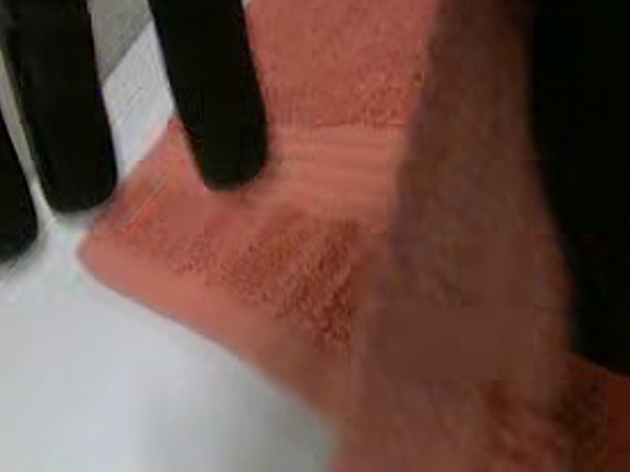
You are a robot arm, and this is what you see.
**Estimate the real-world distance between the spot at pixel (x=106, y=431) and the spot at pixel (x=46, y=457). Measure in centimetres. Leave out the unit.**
4.1

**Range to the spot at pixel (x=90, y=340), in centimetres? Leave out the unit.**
34.7

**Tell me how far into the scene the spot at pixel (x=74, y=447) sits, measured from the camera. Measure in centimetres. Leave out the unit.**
29.6

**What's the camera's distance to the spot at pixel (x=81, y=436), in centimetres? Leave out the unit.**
29.8

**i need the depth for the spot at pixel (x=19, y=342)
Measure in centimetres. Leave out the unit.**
41.9

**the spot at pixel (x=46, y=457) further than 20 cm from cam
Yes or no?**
Yes.

